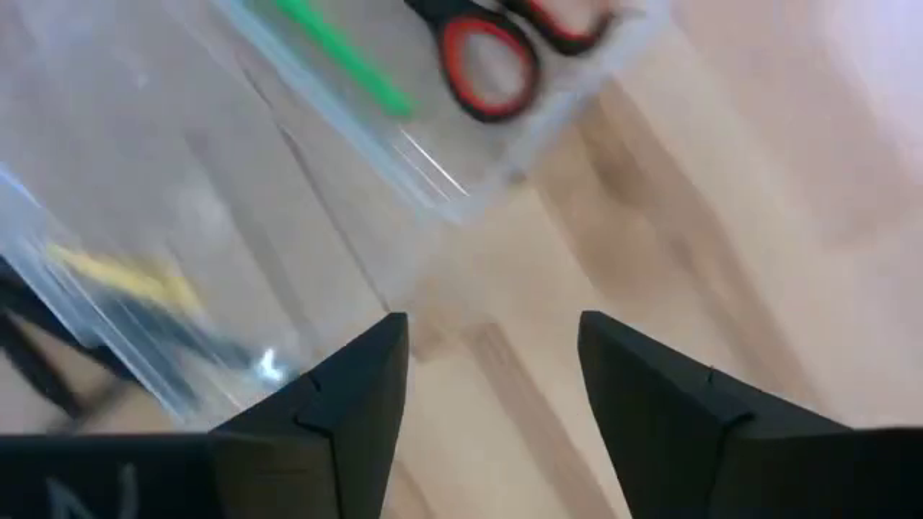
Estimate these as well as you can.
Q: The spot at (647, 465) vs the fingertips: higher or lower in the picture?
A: The spot at (647, 465) is lower in the picture.
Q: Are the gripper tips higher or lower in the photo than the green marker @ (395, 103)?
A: In the photo, the gripper tips appear lower than the green marker @ (395, 103).
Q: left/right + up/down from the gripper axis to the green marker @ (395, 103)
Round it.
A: In the gripper's own frame, pointing the fingers straight at the green marker @ (395, 103) calls for a shift of 0.04 meters to the left and 0.05 meters up.
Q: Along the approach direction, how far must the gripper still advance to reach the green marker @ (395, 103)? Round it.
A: Along the gripper's pointing direction, the green marker @ (395, 103) lies ahead of the fingertips by 0.13 meters.
